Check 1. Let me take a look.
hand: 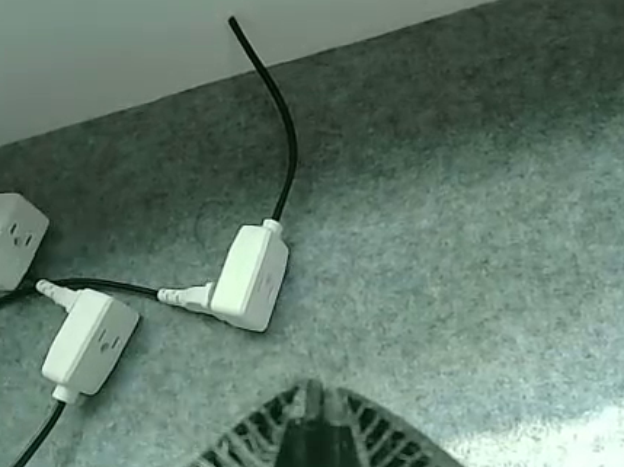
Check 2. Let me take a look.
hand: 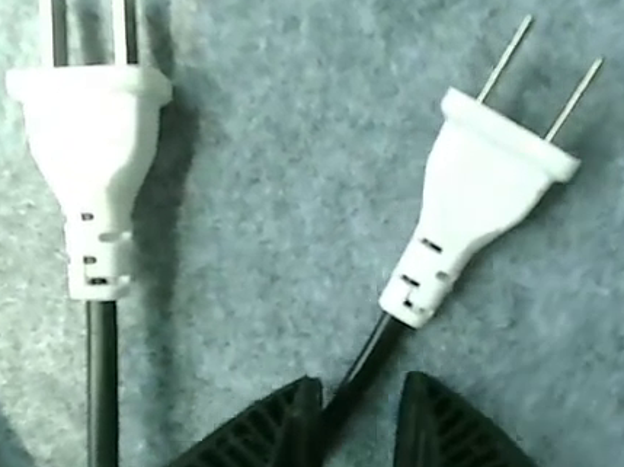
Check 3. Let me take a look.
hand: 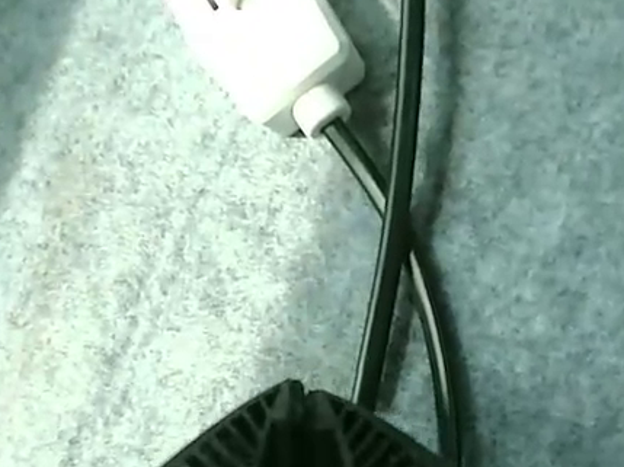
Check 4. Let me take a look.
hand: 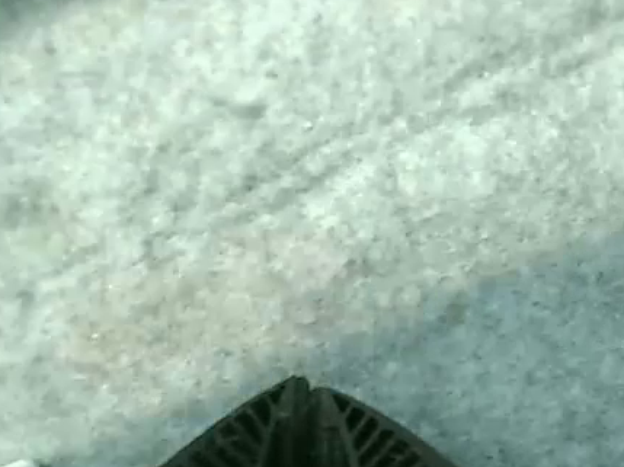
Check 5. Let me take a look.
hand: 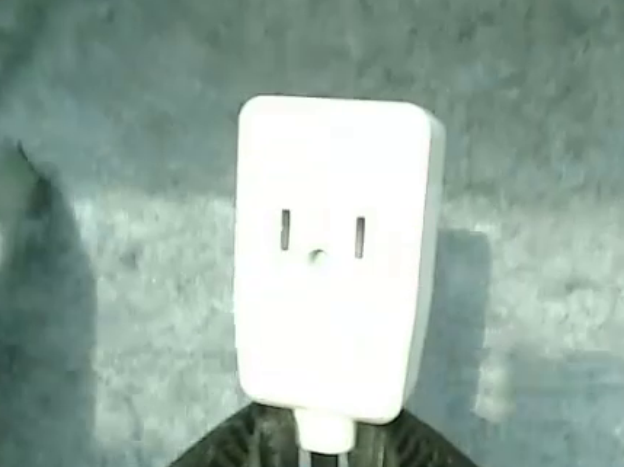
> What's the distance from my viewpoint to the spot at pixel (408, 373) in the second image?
12.7 cm
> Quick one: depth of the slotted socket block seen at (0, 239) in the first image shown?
37.7 cm
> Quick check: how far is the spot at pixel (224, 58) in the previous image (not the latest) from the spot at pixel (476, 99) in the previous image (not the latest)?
5.7 cm
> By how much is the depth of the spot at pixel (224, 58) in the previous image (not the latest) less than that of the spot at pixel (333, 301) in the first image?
19.0 cm
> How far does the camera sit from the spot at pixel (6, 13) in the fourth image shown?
15.9 cm
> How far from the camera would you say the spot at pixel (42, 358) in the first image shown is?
36.9 cm
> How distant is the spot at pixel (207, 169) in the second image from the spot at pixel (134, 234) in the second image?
2.0 cm
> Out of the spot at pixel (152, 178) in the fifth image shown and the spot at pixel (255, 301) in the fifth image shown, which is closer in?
The spot at pixel (255, 301) in the fifth image shown
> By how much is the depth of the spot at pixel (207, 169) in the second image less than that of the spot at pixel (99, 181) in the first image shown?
28.3 cm
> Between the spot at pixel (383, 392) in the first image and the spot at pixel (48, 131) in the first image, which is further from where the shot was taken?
The spot at pixel (48, 131) in the first image
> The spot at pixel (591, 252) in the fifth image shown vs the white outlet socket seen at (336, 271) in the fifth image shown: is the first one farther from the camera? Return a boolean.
True
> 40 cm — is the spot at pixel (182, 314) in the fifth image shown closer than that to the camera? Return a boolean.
True
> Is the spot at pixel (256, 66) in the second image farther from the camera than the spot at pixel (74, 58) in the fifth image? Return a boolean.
False
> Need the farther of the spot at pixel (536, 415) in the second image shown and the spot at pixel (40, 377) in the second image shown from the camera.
The spot at pixel (40, 377) in the second image shown
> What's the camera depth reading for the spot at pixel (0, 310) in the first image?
39.1 cm
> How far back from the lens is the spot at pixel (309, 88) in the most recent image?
18.0 cm
